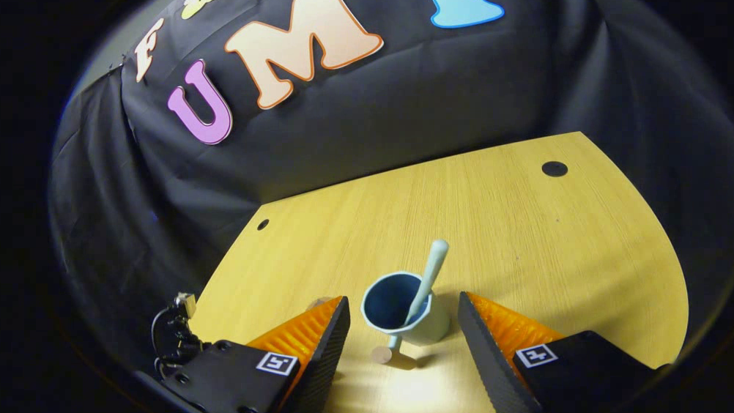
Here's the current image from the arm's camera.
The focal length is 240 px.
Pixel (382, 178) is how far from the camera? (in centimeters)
approx. 62.3 cm
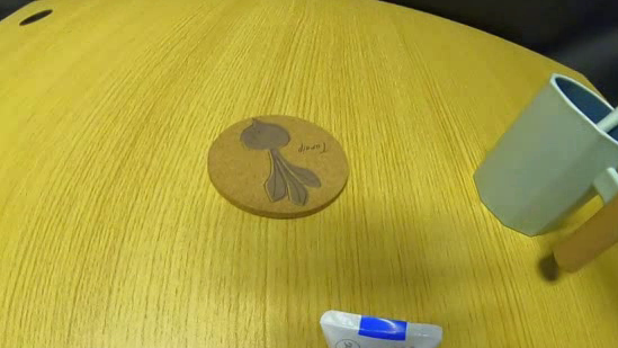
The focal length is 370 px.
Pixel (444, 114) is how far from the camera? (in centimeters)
approx. 30.4 cm
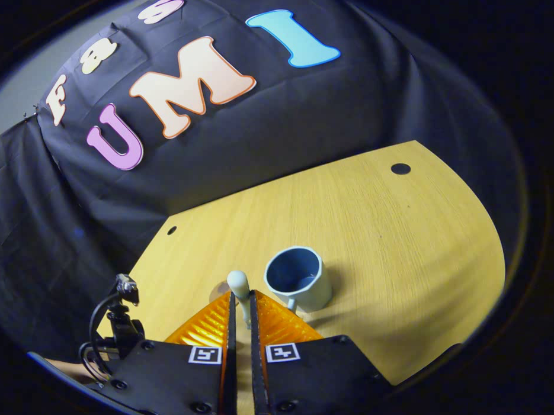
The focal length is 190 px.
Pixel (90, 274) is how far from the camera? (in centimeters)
approx. 56.7 cm
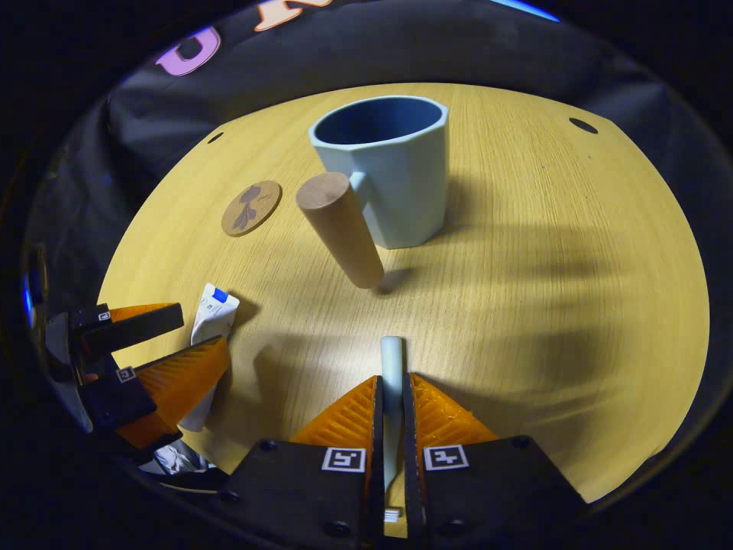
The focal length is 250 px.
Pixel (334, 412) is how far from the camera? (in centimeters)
approx. 9.3 cm
